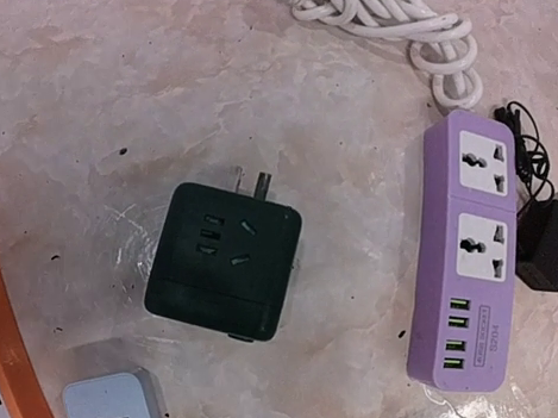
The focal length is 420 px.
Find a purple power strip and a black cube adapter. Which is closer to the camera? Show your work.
Purple power strip: at (466, 264), depth: about 20.8 cm
Black cube adapter: at (225, 251), depth: about 16.9 cm
Depths: 16.9 < 20.8
Answer: black cube adapter
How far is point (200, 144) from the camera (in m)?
0.230
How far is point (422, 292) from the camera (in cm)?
22.6
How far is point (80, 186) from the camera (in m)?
0.221
